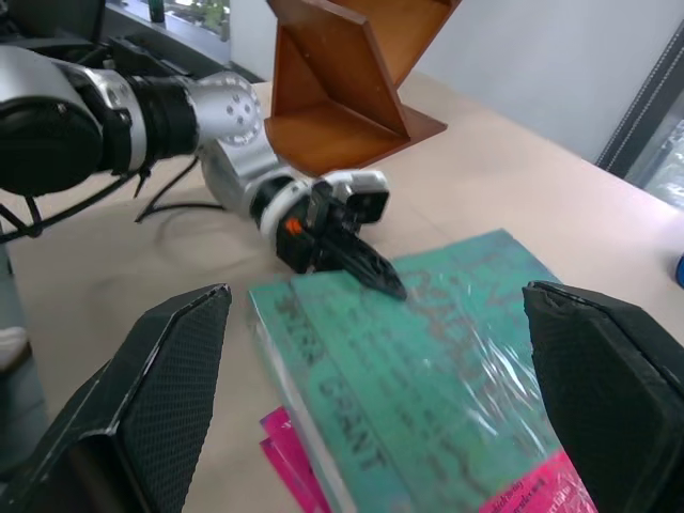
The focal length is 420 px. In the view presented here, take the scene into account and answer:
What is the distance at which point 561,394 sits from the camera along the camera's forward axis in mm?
83

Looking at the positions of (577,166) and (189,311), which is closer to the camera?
(189,311)

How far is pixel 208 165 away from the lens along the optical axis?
0.34 metres

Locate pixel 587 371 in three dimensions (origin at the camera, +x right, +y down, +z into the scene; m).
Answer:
(0.044, 0.021, 0.074)

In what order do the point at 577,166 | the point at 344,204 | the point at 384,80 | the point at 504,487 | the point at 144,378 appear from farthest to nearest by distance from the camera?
the point at 577,166
the point at 384,80
the point at 344,204
the point at 504,487
the point at 144,378

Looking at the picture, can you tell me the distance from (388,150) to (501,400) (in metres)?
0.37

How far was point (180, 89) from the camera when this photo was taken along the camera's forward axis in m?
0.30

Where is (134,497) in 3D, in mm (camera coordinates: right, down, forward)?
(-29, 34, 59)

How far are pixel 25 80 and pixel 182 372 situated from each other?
231 mm

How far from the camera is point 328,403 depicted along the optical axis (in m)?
0.23

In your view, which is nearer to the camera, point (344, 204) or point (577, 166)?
point (344, 204)

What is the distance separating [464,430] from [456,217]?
0.927 feet

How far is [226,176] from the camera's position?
33.8cm

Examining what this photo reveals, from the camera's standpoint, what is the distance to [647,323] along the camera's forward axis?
0.228ft

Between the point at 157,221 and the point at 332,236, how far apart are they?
0.19 metres

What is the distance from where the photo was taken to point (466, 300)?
1.017 feet

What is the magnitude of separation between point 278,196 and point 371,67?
9.06 inches

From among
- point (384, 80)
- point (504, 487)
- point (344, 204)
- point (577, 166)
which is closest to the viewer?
point (504, 487)

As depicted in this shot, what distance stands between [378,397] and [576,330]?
0.17m

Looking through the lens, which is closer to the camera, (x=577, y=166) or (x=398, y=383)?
(x=398, y=383)

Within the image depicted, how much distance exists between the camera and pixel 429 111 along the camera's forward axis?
690 millimetres

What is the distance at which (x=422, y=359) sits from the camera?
263 millimetres

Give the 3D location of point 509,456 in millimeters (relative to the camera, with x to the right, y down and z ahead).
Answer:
(92, 109, 224)
